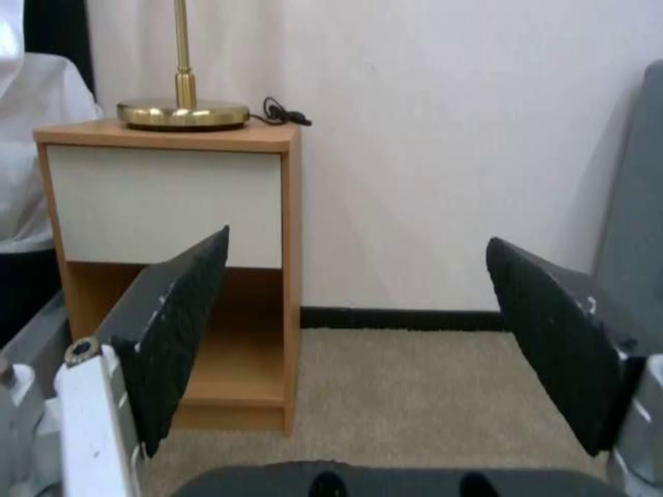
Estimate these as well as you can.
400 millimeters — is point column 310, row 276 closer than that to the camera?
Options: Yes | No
No
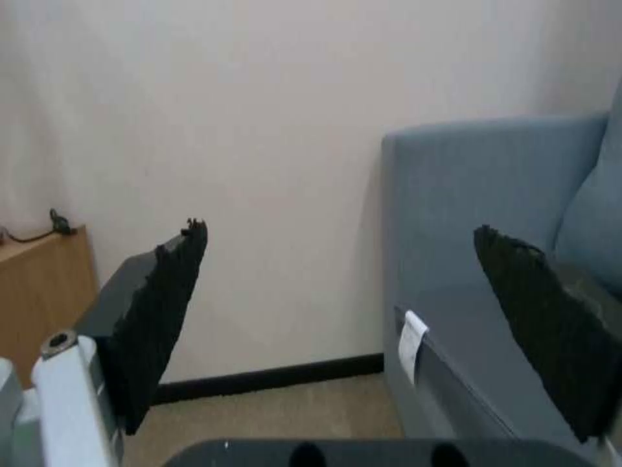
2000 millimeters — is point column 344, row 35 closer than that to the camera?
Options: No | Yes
Yes
